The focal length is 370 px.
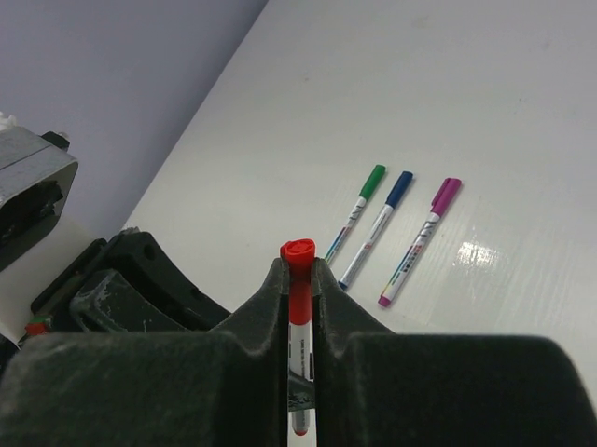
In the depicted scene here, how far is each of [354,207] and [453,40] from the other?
0.24 metres

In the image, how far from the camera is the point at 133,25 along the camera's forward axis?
602mm

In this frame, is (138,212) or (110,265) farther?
(138,212)

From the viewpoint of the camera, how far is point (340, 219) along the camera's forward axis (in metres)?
0.41

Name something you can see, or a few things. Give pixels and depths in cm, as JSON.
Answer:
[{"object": "short red plastic cap", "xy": [298, 251], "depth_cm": 13.9}, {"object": "blue cap", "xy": [399, 189], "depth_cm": 37.6}, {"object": "purple-pink cap", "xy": [447, 195], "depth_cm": 34.5}, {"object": "green cap", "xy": [373, 181], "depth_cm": 39.7}]

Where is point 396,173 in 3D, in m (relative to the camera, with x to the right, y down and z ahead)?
(0.099, -0.059, 0.395)

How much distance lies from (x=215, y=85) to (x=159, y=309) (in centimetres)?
61.9

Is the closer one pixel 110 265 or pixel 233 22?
pixel 110 265

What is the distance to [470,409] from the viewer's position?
3.1cm

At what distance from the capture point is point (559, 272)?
278 mm

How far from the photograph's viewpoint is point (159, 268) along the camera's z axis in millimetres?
174

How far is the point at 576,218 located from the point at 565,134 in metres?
0.08

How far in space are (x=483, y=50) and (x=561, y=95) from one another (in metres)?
0.11

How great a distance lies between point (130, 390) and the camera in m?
0.03

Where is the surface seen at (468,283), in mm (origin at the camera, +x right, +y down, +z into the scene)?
(139, 47, 309)

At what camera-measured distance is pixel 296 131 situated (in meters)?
0.51

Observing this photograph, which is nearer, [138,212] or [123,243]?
[123,243]

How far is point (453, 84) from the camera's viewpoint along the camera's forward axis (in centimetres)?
41.0
